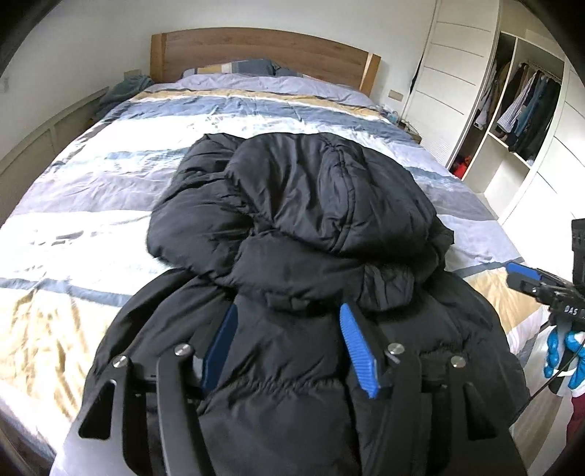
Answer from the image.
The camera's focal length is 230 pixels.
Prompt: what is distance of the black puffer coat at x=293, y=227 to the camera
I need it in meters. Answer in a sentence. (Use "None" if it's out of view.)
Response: I'd say 0.23 meters.

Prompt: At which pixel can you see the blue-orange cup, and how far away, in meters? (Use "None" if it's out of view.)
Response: None

